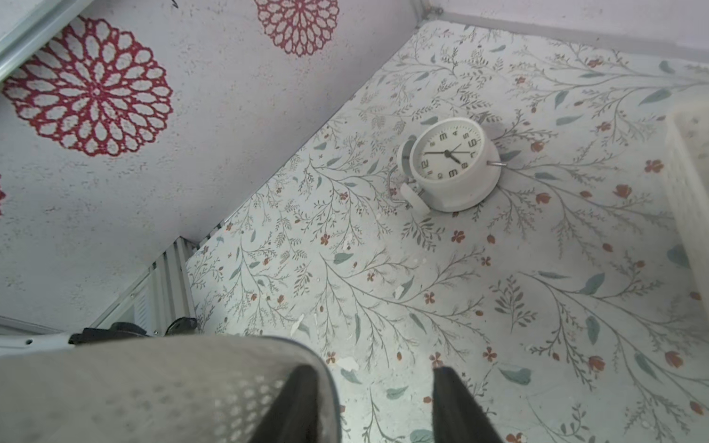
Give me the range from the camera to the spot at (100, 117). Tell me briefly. It's roughly 555 mm from the lens.
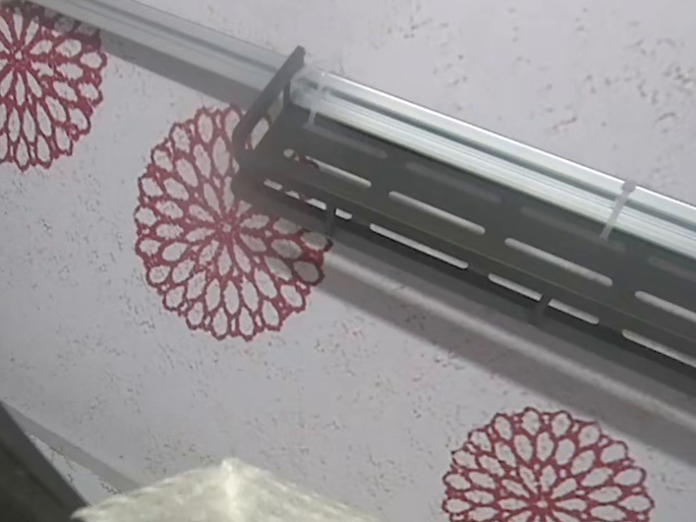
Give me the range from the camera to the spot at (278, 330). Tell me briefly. It's roughly 645 mm from the lens.
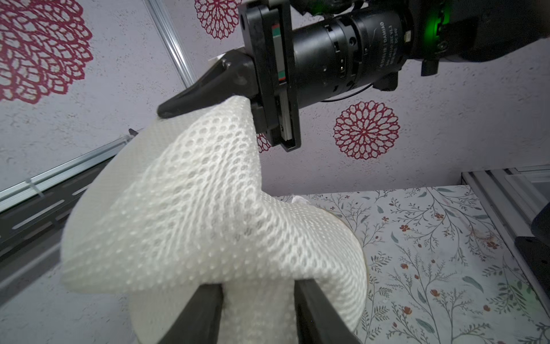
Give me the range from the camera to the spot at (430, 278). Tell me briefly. It's roughly 355 mm from the lens.
